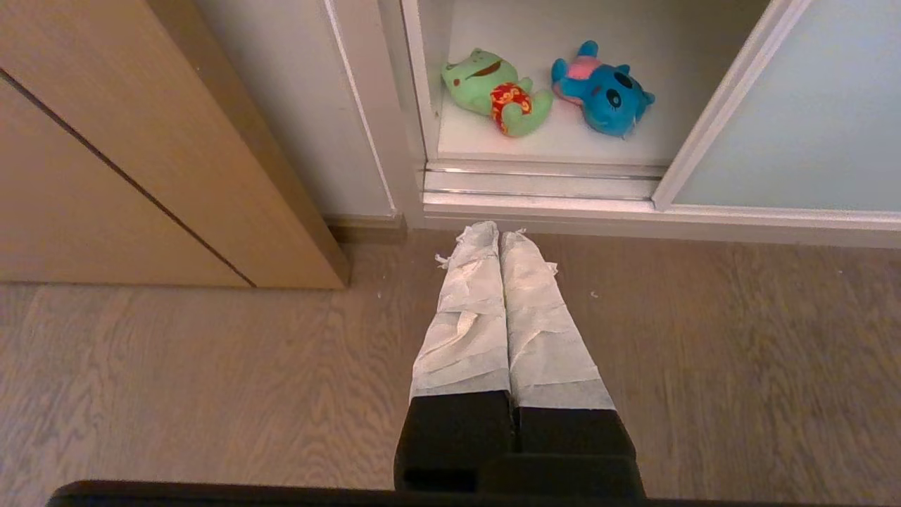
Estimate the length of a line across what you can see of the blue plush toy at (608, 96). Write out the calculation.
True size ≈ 15.3 cm
Edges: (573, 60), (636, 124)
Size in the image = √((636 − 573)² + (124 − 60)²) = 90 px
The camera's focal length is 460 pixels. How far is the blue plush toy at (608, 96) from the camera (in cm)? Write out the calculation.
Depth = focal length × true size ÷ size in the image = 460 × 15.3 ÷ 90 = 78.2 cm
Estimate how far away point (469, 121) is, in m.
0.82
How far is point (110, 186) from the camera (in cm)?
50.6
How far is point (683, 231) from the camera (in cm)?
77.4
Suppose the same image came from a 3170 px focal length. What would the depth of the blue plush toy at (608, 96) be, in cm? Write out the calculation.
Depth = focal length × true size ÷ size in the image = 3170 × 15.3 ÷ 90 = 538.9 cm
